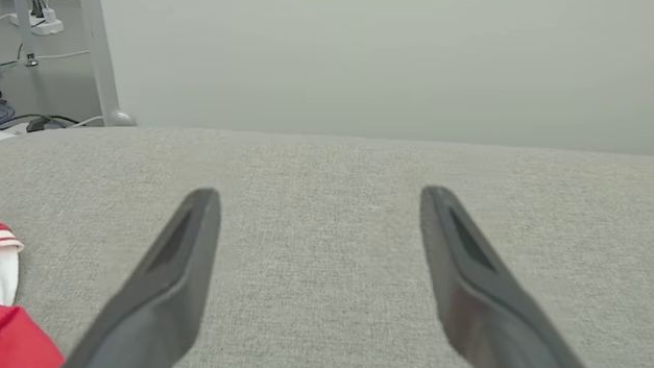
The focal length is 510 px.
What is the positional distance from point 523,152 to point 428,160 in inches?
3.68

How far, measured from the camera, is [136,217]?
34.5cm

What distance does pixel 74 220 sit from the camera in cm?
34.1

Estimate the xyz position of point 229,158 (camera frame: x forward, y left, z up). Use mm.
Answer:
(420, 81, 21)

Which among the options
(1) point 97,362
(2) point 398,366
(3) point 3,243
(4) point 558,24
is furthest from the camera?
(4) point 558,24

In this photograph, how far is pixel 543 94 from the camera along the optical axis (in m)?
0.667

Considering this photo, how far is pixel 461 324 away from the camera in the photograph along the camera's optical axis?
8.3cm

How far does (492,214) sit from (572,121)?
0.395m

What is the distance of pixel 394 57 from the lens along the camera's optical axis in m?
0.651

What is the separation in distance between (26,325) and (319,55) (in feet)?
1.645

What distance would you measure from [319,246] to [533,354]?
261mm

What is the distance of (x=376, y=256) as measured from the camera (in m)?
0.322

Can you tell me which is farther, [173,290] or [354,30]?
[354,30]

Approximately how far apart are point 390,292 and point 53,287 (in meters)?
0.196

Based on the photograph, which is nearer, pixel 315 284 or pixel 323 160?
pixel 315 284

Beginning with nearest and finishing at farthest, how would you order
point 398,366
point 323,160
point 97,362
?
1. point 97,362
2. point 398,366
3. point 323,160

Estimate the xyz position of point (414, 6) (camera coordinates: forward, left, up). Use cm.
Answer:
(61.4, -10.5, 21.4)

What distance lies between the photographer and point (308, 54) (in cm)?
65.8

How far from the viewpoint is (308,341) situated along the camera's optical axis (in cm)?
26.7

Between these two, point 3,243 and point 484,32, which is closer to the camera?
point 3,243

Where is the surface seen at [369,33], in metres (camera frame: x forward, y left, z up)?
(0.636, -0.053, 0.188)

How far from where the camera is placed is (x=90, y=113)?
1.239 metres

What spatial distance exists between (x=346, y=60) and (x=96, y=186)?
0.380 m
